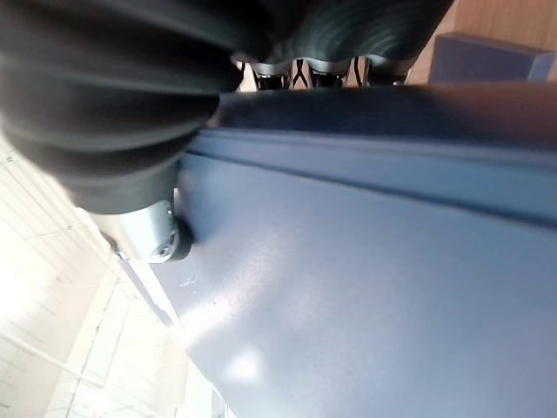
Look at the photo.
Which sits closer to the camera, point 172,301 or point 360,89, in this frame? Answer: point 360,89
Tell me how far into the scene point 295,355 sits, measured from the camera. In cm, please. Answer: ~8.8 cm
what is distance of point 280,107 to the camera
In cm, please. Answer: ~6.5 cm
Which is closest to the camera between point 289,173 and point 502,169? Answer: point 502,169
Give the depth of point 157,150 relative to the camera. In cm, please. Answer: ~6.6 cm
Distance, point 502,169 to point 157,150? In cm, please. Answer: ~6.5 cm
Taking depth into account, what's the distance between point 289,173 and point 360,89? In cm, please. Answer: ~2.7 cm
